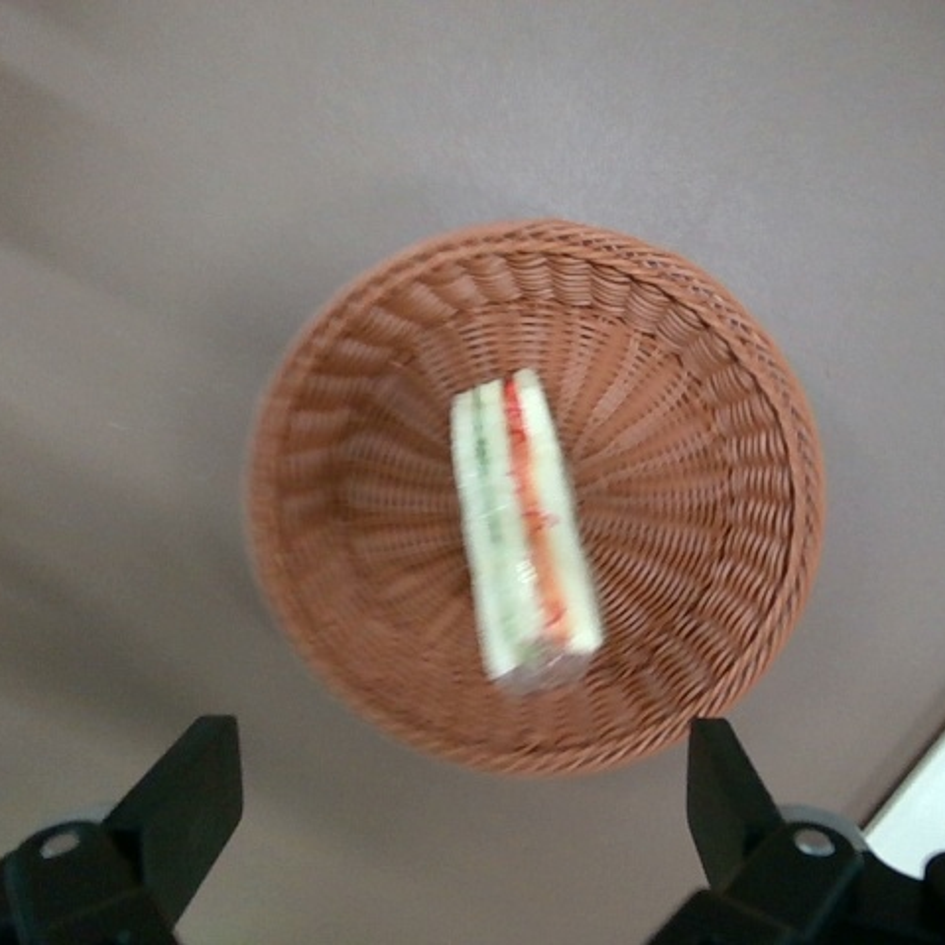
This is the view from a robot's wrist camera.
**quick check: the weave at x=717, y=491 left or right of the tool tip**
right

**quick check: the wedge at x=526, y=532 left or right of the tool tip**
right

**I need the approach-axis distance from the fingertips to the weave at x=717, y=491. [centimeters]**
26.5 centimeters

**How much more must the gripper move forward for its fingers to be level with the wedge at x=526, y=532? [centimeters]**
18.6 centimeters

